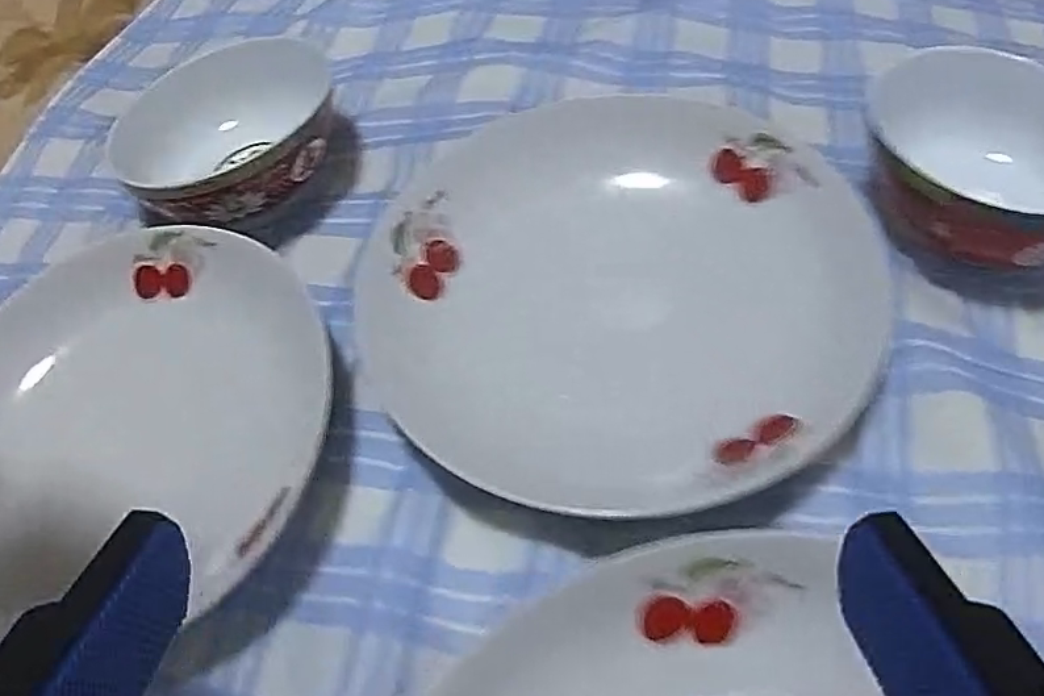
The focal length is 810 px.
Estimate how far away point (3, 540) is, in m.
0.258
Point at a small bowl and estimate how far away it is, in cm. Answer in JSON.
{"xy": [237, 126], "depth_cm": 39.2}
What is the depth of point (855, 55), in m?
0.389
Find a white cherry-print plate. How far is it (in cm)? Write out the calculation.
Location: (631, 304)
Endpoints: (355, 313), (894, 300)
Span in pixels = √((894 - 355)² + (313 - 300)²) = 539 px
Physical span ≈ 18.6 cm
Depth = focal length · physical span / span in pixels = 810 · 18.6 / 539 = 28.0 cm
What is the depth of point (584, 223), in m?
0.326
